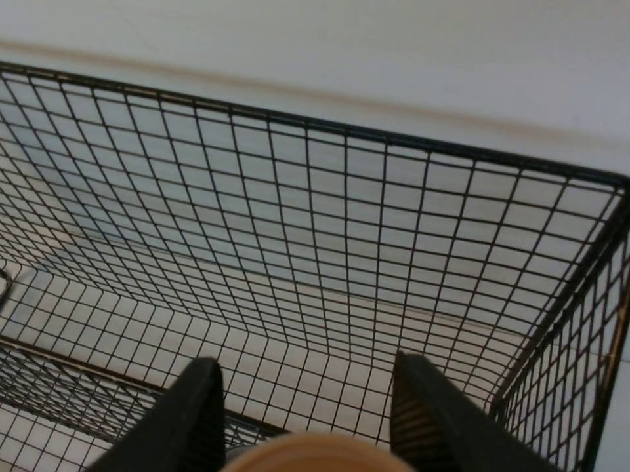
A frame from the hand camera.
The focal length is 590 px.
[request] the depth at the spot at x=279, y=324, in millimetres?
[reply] 437 mm
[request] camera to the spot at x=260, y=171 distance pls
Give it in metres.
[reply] 0.323 m
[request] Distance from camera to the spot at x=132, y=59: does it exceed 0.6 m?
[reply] no
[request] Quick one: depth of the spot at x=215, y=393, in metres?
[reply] 0.103 m
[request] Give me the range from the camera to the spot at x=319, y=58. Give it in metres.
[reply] 0.251 m
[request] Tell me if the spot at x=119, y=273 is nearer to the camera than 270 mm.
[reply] no
